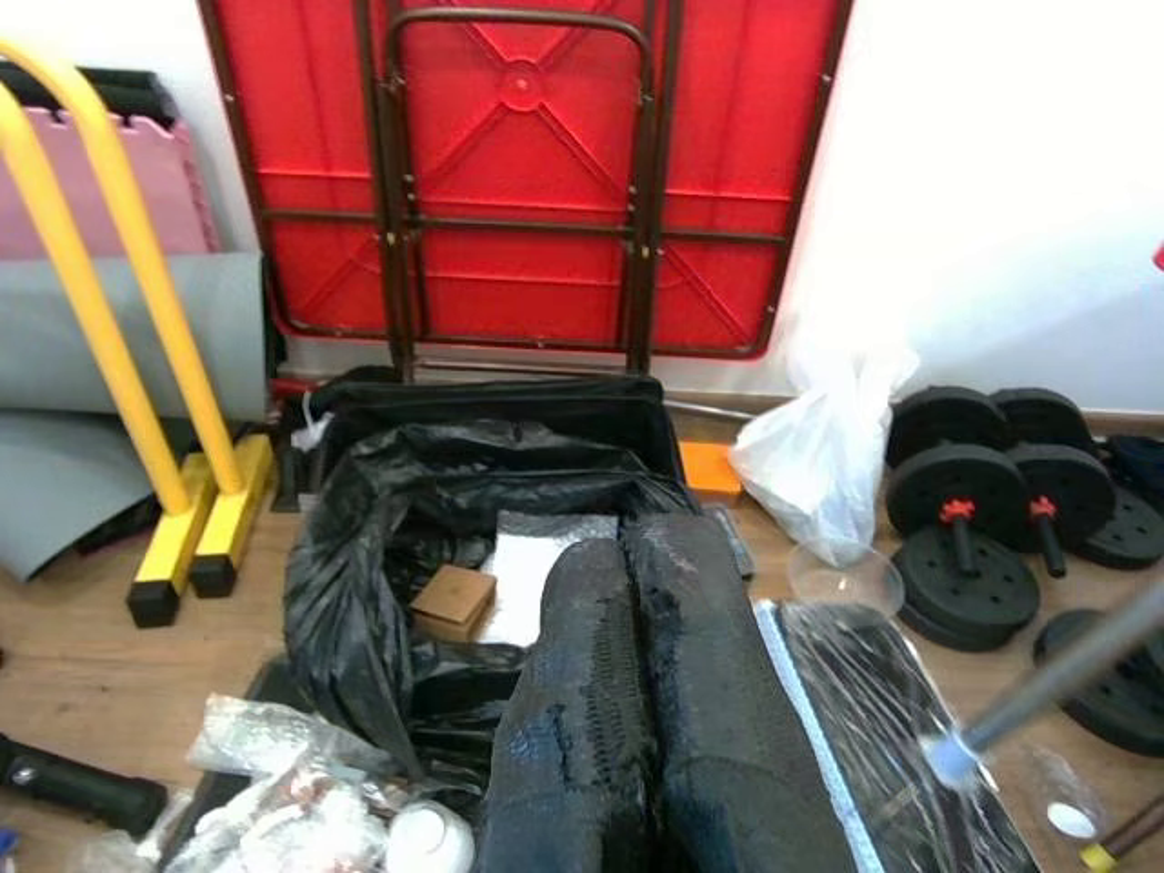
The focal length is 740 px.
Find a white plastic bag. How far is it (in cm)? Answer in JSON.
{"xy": [806, 459], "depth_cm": 121.3}
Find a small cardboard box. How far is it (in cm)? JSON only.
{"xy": [450, 608], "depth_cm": 90.7}
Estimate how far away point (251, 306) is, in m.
1.088
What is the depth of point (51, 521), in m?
1.037
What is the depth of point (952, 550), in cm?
115.6
